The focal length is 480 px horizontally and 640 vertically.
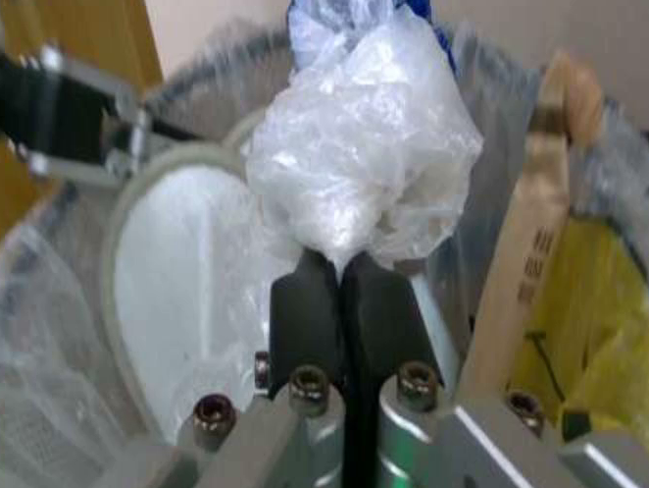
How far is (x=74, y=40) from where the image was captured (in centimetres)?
59.3

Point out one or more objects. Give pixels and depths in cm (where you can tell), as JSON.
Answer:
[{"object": "crumpled plastic wrapper", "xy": [366, 148], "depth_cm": 12.4}, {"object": "wooden stick", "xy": [538, 216]}]

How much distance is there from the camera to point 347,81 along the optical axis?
0.127 metres

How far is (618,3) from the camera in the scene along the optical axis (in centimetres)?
65.7

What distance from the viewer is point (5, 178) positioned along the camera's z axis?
53.1 centimetres

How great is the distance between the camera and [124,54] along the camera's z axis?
665mm

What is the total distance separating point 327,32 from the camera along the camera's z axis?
0.139 meters

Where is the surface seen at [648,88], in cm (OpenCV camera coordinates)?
(44.5, -16.0, 68.7)

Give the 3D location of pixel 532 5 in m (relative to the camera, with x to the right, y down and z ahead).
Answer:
(0.294, -0.254, 0.701)

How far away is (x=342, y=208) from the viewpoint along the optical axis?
0.125 m

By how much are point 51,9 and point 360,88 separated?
59.1 centimetres

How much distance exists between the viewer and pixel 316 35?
14.0cm
